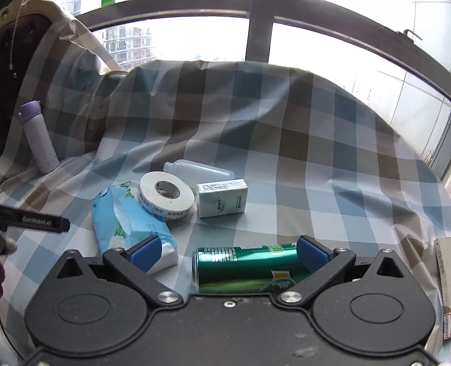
Side to side, the width of the white tape roll @ <163, 196> is about 8.5 centimetres.
Measured from the camera, the closer of the green can @ <262, 268> and the white tape roll @ <163, 196> is the green can.
